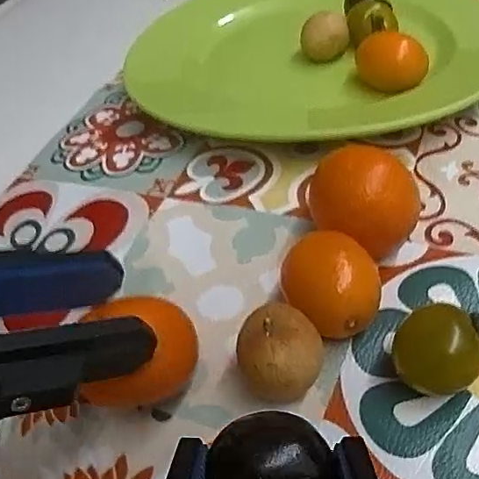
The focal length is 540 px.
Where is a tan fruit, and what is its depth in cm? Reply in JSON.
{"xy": [279, 346], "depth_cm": 15.3}
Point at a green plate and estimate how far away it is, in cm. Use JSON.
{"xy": [220, 65], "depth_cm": 29.2}
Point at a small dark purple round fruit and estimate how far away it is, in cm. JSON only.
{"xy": [269, 464], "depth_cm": 10.8}
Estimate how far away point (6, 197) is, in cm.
25.9
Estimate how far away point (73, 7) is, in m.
0.435
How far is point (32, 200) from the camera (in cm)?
25.2
